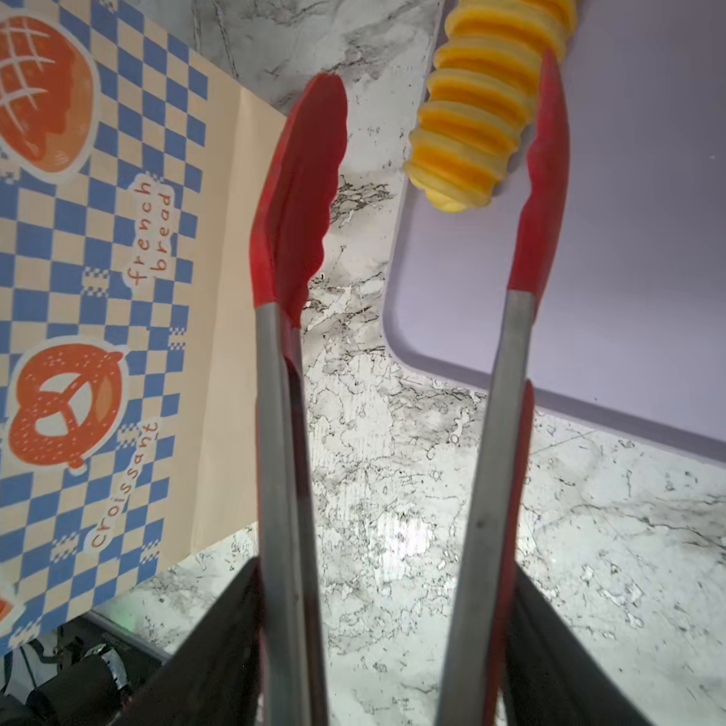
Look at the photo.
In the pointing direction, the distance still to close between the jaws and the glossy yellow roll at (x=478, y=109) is 18.3cm.
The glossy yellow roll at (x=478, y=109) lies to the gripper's right.
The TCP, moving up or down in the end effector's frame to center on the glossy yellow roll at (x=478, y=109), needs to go 9.9cm up.
